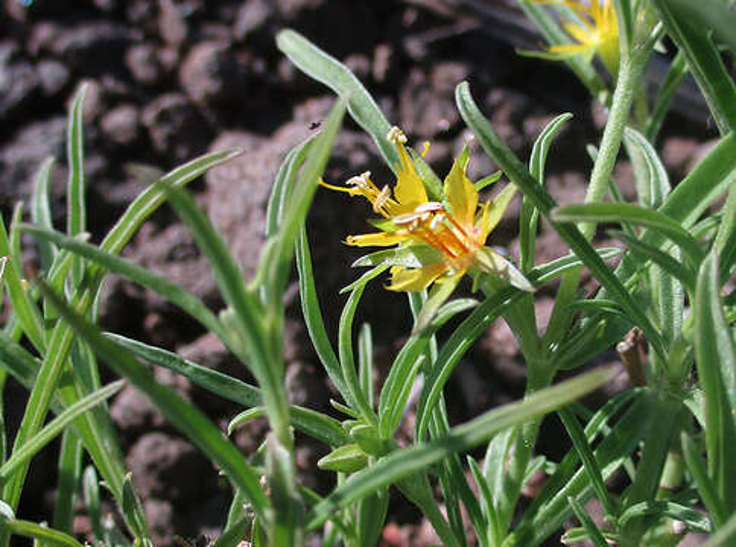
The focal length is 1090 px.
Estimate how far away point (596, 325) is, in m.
0.109
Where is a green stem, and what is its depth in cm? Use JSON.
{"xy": [615, 128], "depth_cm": 10.8}
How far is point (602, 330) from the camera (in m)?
0.110
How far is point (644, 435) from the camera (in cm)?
11.4
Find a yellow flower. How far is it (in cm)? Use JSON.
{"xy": [434, 224], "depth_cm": 9.8}
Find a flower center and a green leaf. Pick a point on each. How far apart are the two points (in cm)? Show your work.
Flower center: pixel (440, 231), depth ≈ 10.1 cm
Green leaf: pixel (455, 442), depth ≈ 8.2 cm
Gap in the image plane ≈ 1.7 cm
Depth gap = 10.1 - 8.2 = 1.9 cm
Straight-line distance = sqrt(gap in the image plane^2 + depth gap^2) = sqrt(1.7^2 + 1.9^2) = 2.5 cm
